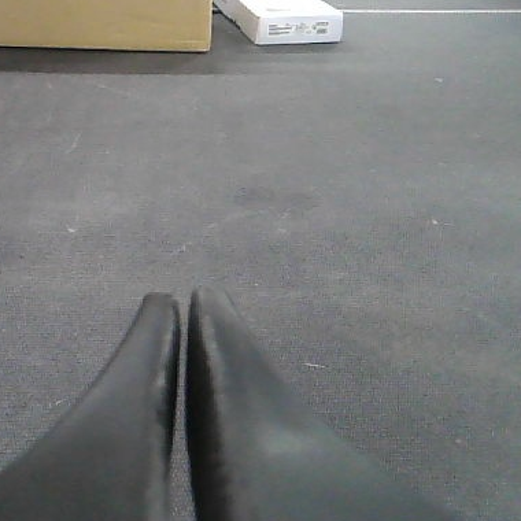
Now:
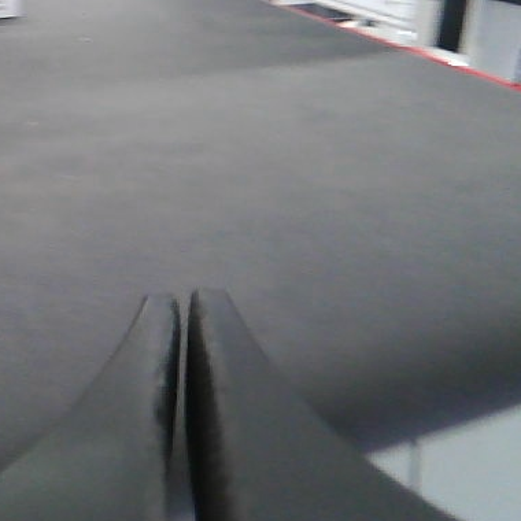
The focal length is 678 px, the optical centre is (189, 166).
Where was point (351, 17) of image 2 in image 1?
out of view
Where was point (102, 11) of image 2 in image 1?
[441, 40]
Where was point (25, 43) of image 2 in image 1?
[365, 80]
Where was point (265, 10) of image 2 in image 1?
out of view
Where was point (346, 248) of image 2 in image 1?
out of view
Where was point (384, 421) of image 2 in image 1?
out of view
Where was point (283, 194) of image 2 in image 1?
out of view
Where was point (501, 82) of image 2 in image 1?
out of view
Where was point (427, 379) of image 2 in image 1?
out of view
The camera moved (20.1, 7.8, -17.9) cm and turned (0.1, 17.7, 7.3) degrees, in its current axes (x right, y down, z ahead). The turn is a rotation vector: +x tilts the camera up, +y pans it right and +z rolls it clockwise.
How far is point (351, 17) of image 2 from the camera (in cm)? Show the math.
In image 1: out of view, so can't triangulate
Depth ≈ 132.1 cm
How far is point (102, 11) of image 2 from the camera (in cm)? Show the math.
In image 1: (441, 40)
Lens distortion: small
Without the rotation = (441, 40) rotated by (-0.1, -17.7, -7.3) degrees = (205, 32)
Disparity in x = 205 - 102 = 103 px
Pixels from centre = 205 - 189 = 16 px
Depth = (focal length * move right - pixels from centre * move ahead) / disparity = (678 * 20.1 - 16 * (-17.9)) / 103 = (13627.8 - (-286.4)) / 103 = 13914.2 / 103 = 135.1 cm
